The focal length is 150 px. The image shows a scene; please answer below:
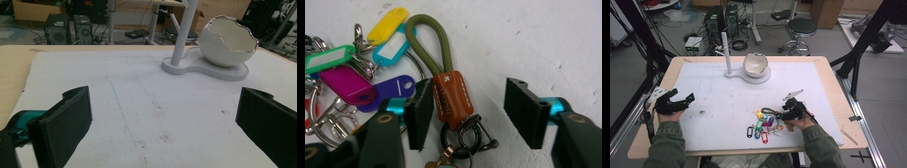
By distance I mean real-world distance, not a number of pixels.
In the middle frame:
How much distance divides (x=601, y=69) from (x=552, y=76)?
3.7cm

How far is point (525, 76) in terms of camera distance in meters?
0.117

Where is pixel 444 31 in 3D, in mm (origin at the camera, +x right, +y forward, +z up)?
(-8, 132, 46)

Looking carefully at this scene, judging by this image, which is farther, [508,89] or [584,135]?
[508,89]

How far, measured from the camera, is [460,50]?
0.128 meters

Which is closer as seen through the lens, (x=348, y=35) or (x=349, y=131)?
(x=349, y=131)

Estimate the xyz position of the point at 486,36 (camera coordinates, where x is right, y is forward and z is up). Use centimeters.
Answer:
(2.9, 13.0, 4.0)

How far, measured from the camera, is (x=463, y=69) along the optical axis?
123mm

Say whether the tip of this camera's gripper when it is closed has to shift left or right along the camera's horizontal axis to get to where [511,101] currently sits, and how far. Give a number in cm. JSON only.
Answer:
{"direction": "right", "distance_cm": 2.4}

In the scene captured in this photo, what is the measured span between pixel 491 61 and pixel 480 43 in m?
0.019

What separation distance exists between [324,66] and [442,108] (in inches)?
3.69

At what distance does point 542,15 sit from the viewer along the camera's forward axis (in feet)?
0.437

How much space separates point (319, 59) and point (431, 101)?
95mm

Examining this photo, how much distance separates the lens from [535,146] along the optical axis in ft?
0.225

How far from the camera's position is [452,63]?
0.410 feet

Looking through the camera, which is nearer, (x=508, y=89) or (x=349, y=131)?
(x=508, y=89)

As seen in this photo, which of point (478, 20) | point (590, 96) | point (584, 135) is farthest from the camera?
point (478, 20)

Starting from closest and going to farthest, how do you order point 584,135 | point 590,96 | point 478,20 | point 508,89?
point 584,135 → point 508,89 → point 590,96 → point 478,20

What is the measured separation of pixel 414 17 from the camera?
0.135 m

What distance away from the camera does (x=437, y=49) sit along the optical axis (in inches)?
5.11

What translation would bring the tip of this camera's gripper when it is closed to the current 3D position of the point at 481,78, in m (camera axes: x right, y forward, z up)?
(0.013, 0.007, 0.011)

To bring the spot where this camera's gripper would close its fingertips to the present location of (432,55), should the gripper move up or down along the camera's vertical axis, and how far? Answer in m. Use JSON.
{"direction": "up", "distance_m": 0.030}

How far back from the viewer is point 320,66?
0.113 metres

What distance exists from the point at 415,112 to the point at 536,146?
0.056 meters

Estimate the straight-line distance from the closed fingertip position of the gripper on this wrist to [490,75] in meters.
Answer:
0.025

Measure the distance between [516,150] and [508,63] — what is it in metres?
0.064

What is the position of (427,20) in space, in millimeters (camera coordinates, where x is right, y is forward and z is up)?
(-23, 135, 56)
